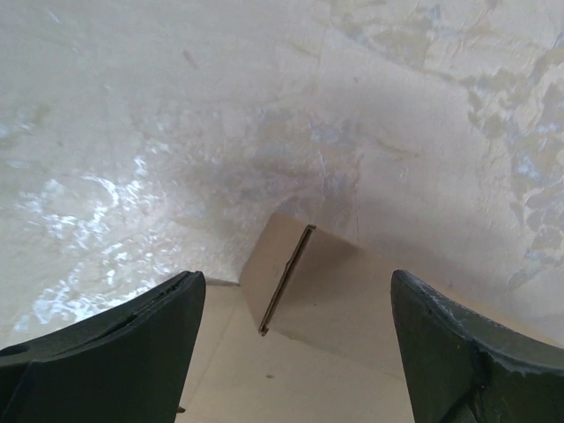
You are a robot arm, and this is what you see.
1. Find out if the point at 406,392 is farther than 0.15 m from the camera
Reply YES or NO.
YES
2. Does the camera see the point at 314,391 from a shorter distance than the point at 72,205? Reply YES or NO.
NO
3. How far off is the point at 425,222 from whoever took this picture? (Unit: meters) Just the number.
0.267
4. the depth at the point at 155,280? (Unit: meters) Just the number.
0.243
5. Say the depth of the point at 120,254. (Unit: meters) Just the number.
0.238
